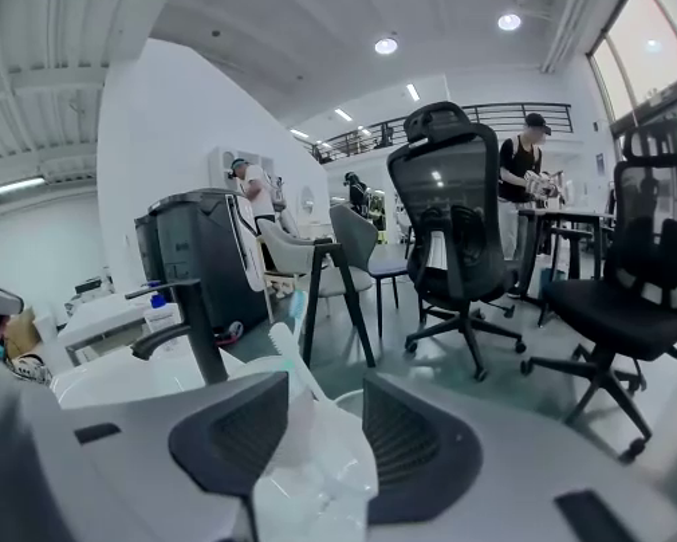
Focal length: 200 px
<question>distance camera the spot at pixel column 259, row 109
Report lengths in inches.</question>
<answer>111.5 inches</answer>
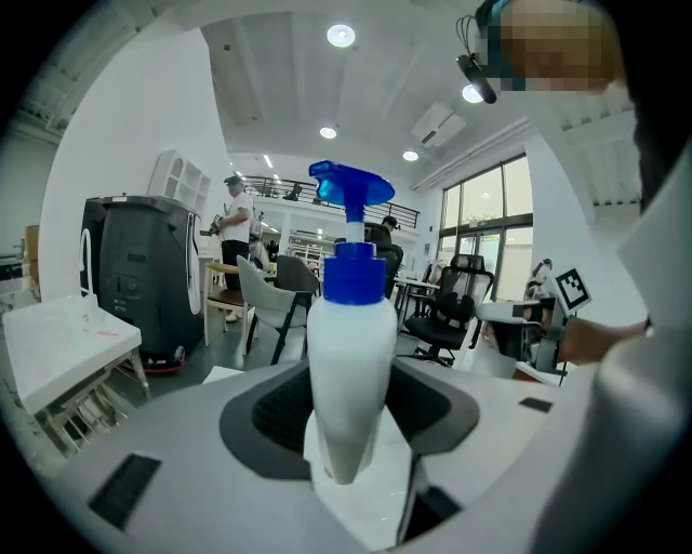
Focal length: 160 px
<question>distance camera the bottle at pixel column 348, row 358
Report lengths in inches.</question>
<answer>2.3 inches</answer>
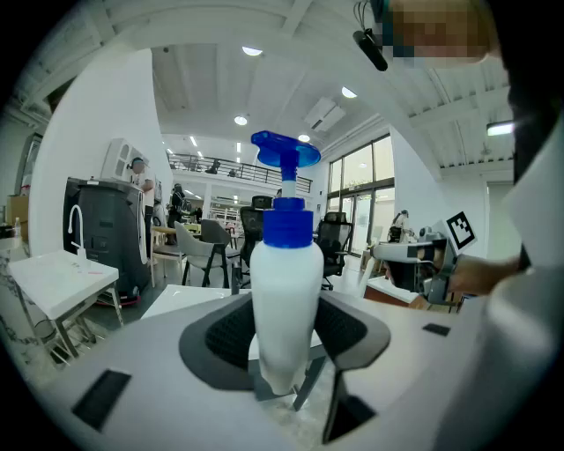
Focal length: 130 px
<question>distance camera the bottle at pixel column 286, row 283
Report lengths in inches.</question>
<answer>2.4 inches</answer>
